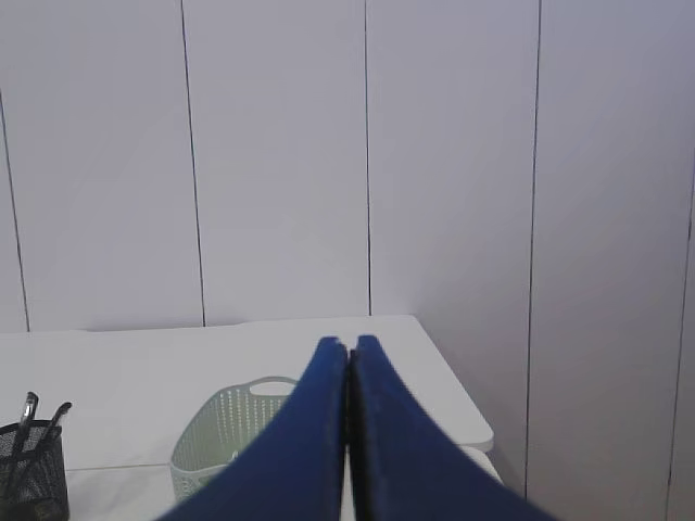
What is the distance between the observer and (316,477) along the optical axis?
0.068 m

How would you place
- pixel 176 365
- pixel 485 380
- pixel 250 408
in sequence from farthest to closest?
pixel 485 380 → pixel 176 365 → pixel 250 408

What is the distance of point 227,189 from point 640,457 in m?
1.247

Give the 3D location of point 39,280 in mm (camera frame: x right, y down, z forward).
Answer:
(-690, 90, 1195)

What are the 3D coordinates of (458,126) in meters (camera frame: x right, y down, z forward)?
(0.240, -0.250, 1.175)

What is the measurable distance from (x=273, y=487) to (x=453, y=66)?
1.173 meters

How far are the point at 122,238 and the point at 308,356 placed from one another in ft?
1.645

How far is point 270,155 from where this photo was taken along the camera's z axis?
1.158m

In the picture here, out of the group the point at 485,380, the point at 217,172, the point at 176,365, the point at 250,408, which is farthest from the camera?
the point at 485,380

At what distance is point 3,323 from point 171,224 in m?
0.447

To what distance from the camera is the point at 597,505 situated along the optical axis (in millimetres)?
1423

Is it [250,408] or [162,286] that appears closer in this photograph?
[250,408]

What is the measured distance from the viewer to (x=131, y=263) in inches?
47.10

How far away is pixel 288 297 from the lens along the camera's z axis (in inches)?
48.93

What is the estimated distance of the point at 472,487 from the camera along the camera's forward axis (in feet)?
0.213

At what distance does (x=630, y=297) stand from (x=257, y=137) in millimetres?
957

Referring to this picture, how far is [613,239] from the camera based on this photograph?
1.260 meters

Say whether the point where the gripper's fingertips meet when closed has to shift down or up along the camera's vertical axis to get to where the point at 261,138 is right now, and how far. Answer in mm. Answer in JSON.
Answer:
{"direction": "up", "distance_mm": 245}

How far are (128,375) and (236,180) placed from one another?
1.470 feet

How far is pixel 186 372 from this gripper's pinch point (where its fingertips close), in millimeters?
942

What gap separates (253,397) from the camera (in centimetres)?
71.6

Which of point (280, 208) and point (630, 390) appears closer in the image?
point (280, 208)

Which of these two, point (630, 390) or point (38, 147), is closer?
point (38, 147)

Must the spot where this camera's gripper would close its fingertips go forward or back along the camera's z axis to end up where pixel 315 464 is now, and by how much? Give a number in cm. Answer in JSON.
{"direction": "back", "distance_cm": 5.0}

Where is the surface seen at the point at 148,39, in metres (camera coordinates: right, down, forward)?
(-0.404, -0.402, 1.076)

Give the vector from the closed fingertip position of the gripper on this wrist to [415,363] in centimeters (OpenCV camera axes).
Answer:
(12.3, 20.4, 87.3)

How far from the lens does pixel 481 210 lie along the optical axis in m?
1.224
